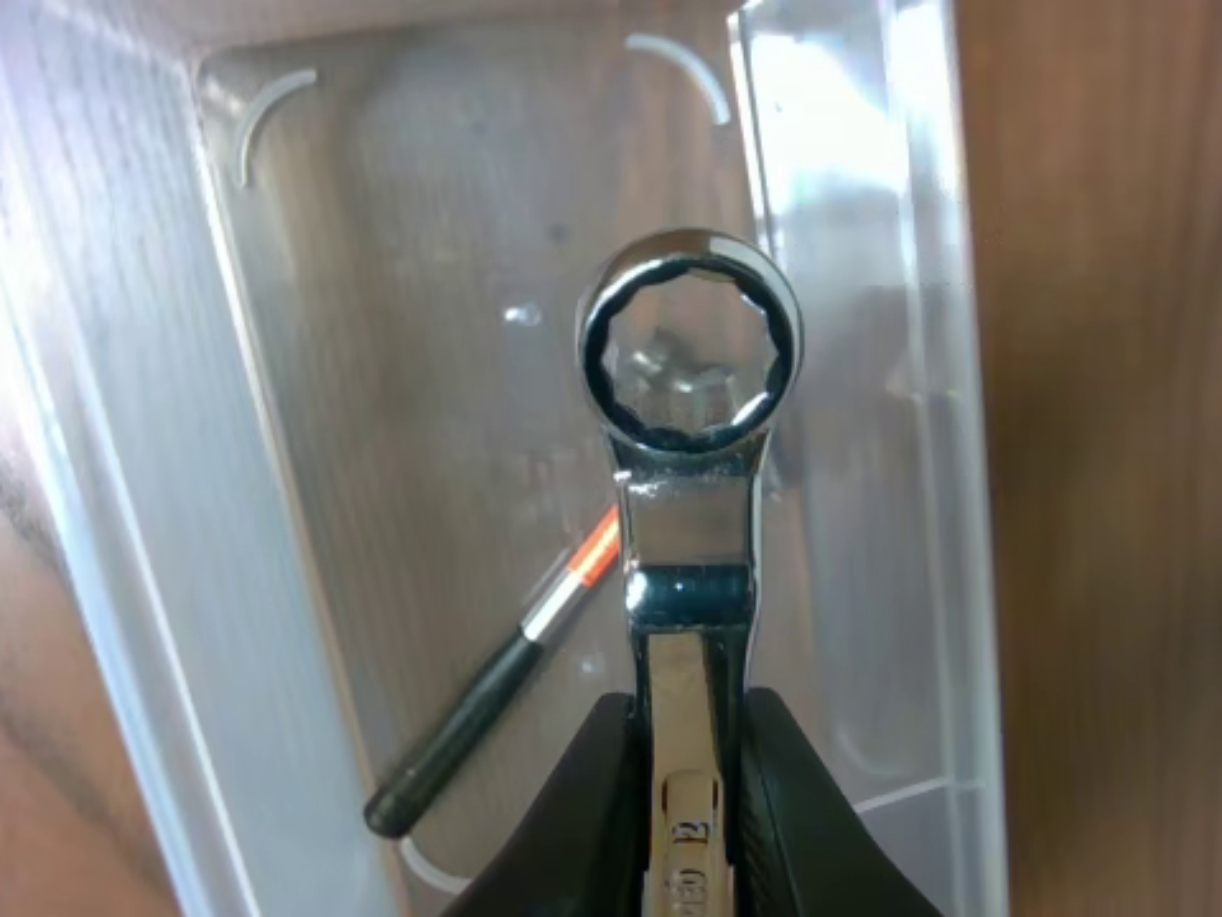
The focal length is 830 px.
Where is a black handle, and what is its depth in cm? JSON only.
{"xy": [400, 803], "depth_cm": 27.2}
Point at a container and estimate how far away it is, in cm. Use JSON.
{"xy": [314, 192], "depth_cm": 23.8}
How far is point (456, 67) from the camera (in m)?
0.240
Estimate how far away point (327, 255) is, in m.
0.242
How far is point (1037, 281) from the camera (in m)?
0.292
